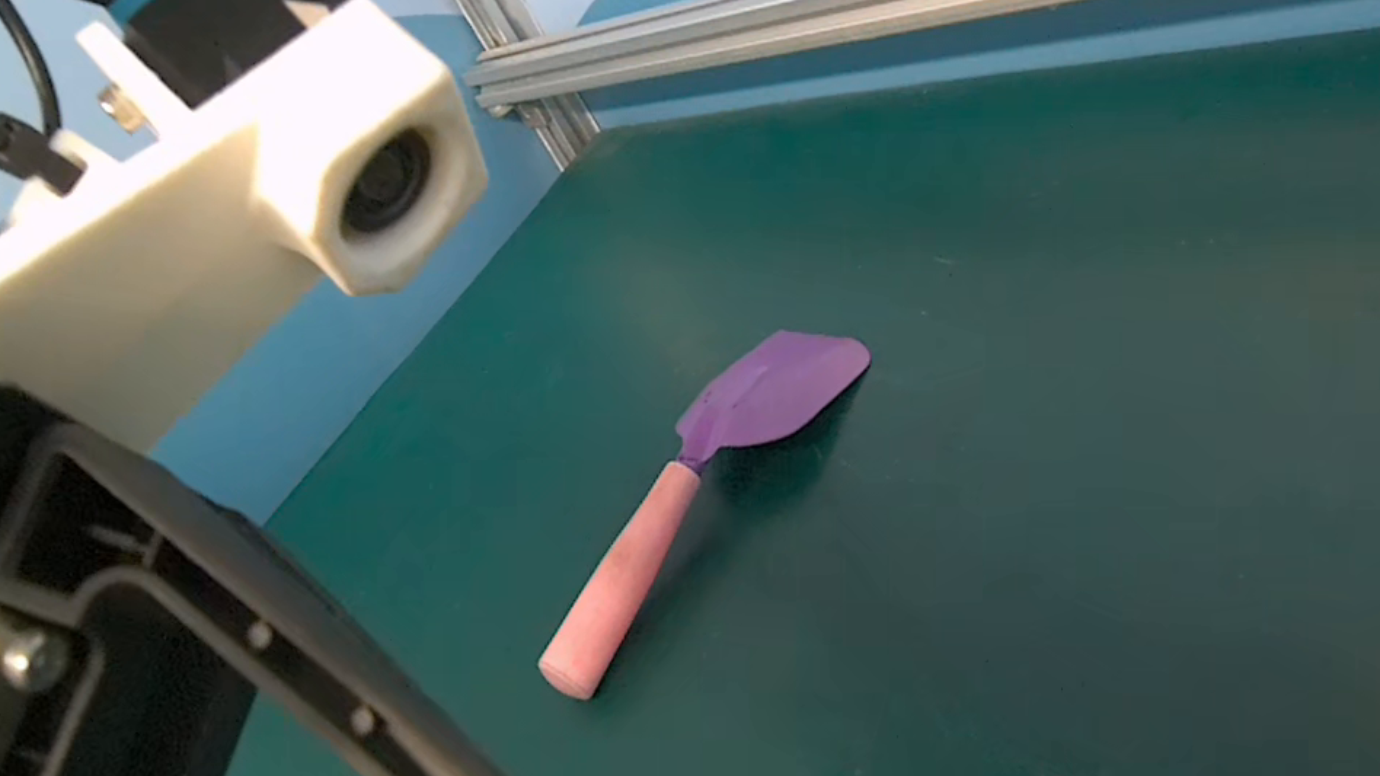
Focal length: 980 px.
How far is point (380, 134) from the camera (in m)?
0.142
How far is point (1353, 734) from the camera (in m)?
0.254
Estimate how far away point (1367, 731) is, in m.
0.253
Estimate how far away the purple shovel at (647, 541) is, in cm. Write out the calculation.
Actual size ≈ 19.6 cm
Endpoints: (540, 669), (820, 336)
Apparent size = √((820 − 540)² + (669 − 336)²) = 435 px
Distance from the camera = focal length × actual size ÷ apparent size = 980 × 19.6 ÷ 435 = 44.2 cm
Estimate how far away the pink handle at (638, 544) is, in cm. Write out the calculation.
Actual size ≈ 10.3 cm
Endpoints: (560, 689), (682, 464)
Apparent size = √((682 − 560)² + (689 − 464)²) = 256 px
Distance from the camera = focal length × actual size ÷ apparent size = 980 × 10.3 ÷ 256 = 39.4 cm
